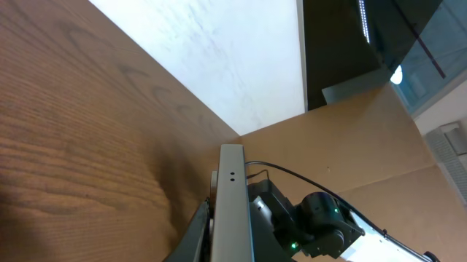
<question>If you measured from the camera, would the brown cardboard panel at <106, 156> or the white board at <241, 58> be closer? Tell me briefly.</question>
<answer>Looks like the brown cardboard panel.</answer>
